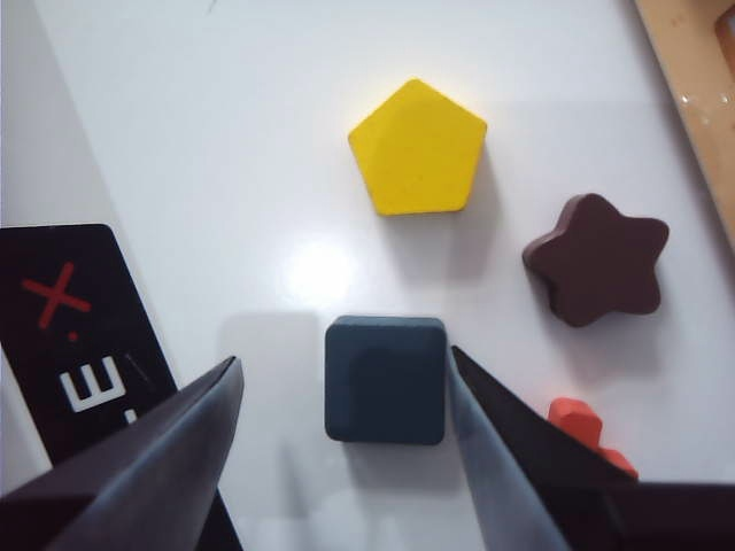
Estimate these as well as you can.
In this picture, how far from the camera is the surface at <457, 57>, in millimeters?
142 millimeters
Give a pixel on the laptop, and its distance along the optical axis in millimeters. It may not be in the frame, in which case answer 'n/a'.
n/a
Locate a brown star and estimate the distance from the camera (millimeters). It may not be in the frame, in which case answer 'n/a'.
<597, 258>, 131 millimeters
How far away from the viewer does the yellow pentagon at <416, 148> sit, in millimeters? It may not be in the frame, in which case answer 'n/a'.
133 millimeters
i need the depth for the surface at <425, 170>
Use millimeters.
133 millimeters
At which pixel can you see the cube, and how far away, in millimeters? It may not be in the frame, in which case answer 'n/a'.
<387, 380>, 139 millimeters
